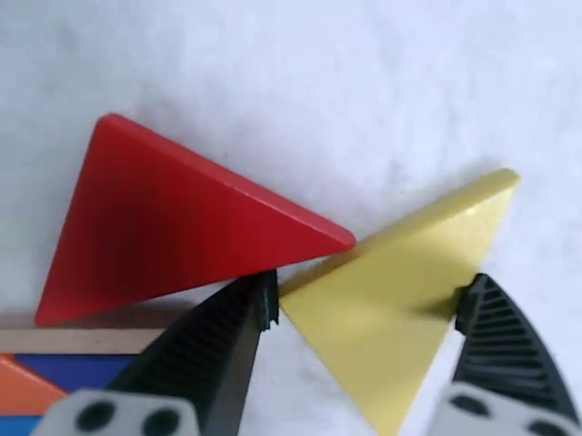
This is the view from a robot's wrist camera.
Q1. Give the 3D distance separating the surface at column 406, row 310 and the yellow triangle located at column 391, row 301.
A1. 0.2 in.

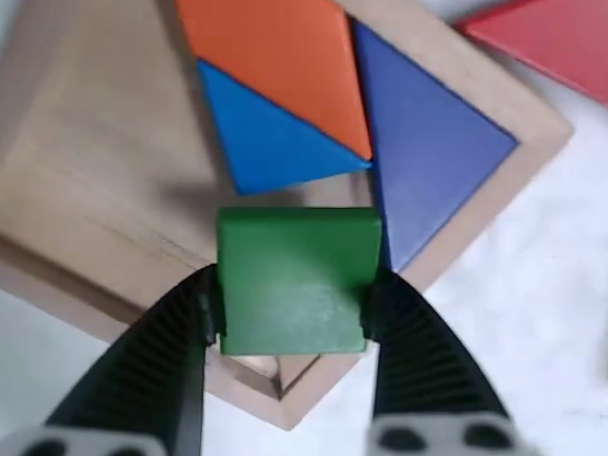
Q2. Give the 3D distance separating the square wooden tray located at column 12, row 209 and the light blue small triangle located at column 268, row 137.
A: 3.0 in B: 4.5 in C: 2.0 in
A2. A

